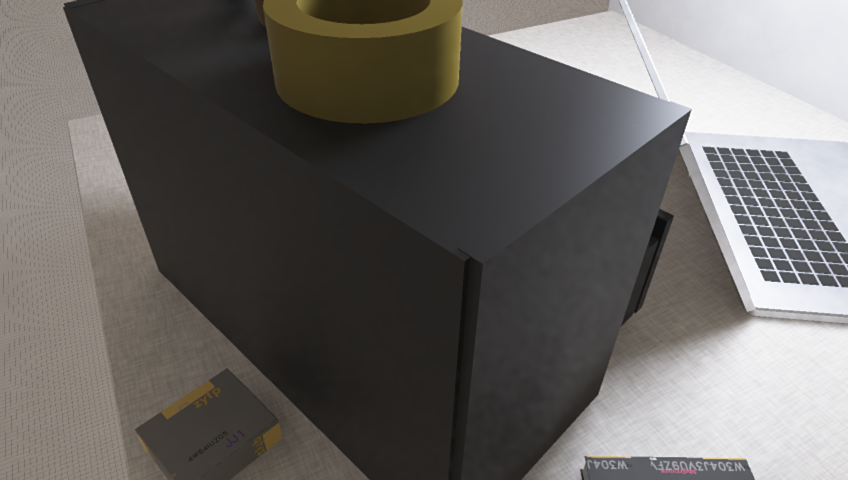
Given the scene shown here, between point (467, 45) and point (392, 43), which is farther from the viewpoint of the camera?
point (467, 45)

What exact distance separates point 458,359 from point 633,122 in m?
0.166

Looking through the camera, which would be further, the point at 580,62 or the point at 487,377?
the point at 580,62

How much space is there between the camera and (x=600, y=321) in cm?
42.3

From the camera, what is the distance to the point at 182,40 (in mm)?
420

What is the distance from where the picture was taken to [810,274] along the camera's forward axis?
632 millimetres

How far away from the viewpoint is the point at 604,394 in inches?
20.88

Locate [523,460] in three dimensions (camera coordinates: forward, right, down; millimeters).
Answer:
(446, 73, 161)

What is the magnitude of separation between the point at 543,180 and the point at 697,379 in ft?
1.135

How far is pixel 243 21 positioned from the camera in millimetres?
448

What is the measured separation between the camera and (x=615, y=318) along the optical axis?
1.475 feet

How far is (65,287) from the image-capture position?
148.4 cm

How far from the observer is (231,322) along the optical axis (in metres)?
0.537

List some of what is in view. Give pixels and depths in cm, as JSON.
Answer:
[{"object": "box", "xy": [210, 431], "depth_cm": 46.6}]

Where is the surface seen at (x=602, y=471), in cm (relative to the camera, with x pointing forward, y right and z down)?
(45.4, 13.3, 17.2)

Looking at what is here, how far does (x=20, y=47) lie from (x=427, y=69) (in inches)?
114.07

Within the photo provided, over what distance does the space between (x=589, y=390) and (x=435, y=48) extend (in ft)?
1.020

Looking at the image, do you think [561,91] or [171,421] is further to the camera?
[171,421]
